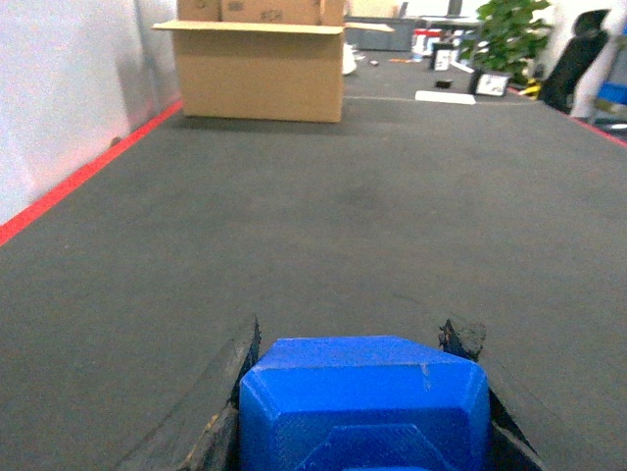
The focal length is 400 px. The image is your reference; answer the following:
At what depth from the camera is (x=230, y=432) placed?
2.61 inches

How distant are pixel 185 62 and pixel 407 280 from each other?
912 millimetres

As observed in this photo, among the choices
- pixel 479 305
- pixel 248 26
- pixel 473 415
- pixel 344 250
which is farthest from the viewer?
pixel 248 26

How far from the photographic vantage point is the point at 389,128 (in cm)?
113.5

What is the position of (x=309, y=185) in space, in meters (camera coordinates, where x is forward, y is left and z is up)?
(0.777, 0.026, 0.116)

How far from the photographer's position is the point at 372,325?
0.452 m

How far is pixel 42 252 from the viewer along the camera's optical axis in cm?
55.8

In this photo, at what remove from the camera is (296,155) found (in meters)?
0.917

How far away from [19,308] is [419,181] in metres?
0.688

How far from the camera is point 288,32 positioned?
0.947 metres

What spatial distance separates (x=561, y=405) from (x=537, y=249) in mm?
293

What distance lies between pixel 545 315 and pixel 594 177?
0.572 metres

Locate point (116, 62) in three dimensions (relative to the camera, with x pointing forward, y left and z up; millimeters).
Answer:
(954, 498, 443)

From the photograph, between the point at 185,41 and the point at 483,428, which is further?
the point at 185,41

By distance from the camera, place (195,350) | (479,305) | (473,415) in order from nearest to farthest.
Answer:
(473,415) → (195,350) → (479,305)

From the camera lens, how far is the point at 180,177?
0.798 meters

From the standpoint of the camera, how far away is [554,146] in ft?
3.430

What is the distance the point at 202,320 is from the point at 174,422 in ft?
1.341

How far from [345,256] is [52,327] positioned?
36.4cm

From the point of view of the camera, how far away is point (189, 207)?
2.249ft

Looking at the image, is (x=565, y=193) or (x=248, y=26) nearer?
(x=565, y=193)

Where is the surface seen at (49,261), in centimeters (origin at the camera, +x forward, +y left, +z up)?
(54.2, 37.4, -2.2)

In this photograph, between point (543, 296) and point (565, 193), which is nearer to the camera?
point (543, 296)
